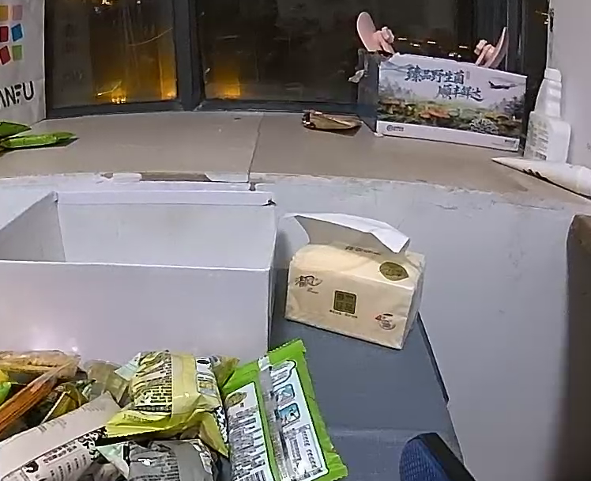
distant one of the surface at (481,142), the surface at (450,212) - The surface at (481,142).
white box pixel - (124,299)
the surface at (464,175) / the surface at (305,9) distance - 0.601m.
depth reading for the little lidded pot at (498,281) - Little lidded pot not visible.
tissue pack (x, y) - (357,295)
